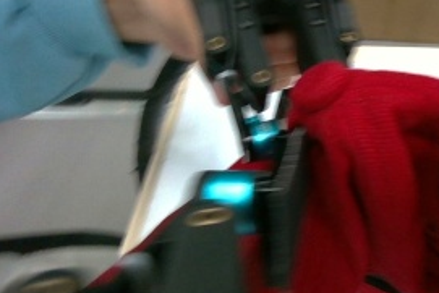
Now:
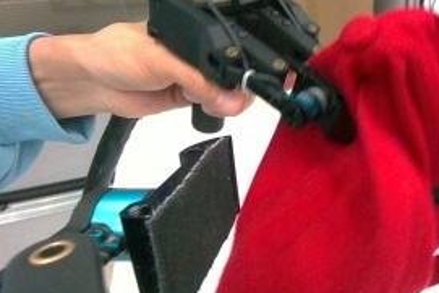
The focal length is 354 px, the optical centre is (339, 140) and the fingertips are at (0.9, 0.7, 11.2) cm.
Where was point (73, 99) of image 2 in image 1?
[131, 23]
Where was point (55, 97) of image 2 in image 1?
[119, 19]
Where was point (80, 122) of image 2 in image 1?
[141, 48]
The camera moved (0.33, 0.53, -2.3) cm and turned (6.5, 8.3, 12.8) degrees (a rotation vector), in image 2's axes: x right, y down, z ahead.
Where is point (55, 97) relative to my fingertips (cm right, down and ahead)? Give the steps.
In image 1: (119, 19)
Lens distortion: small
Corrected for the turn = (119, 19) rotated by (-6.5, -8.3, -12.8) degrees = (28, 113)
Parallax in x = 28 − 55 = -27 px
Pixels from centre = 28 − 339 = -311 px
Depth = (focal length × move right − pixels from centre × move ahead) / parallax = (354 × 0.33 − (-311) × (-2.3)) / (-27) = (116.82 − 715.3) / (-27) = -598.48 / (-27) = 22.2 cm
Right of the camera ≈ -18.1 cm
Down from the camera ≈ -2.7 cm
Offset = (right, down, depth) − fingertips = (-18.1, -2.7, 22.2) − (0.9, 0.7, 11.2) = (-19.0, -3.4, 11.0) cm
Is that point where the fingertips would close? no
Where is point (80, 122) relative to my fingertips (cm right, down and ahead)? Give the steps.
In image 1: (141, 48)
Lens distortion: small
Corrected for the turn = (141, 48) rotated by (-6.5, -8.3, -12.8) degrees = (59, 138)
Parallax in x = 59 − 80 = -21 px
Pixels from centre = 59 − 339 = -280 px
Depth = (focal length × move right − pixels from centre × move ahead) / parallax = (354 × 0.33 − (-280) × (-2.3)) / (-21) = (116.82 − 644) / (-21) = -527.18 / (-21) = 25.1 cm
Right of the camera ≈ -18.7 cm
Down from the camera ≈ -1.3 cm
Offset = (right, down, depth) − fingertips = (-18.7, -1.3, 25.1) − (0.9, 0.7, 11.2) = (-19.6, -2.0, 13.9) cm
Is that point where the fingertips would close? no
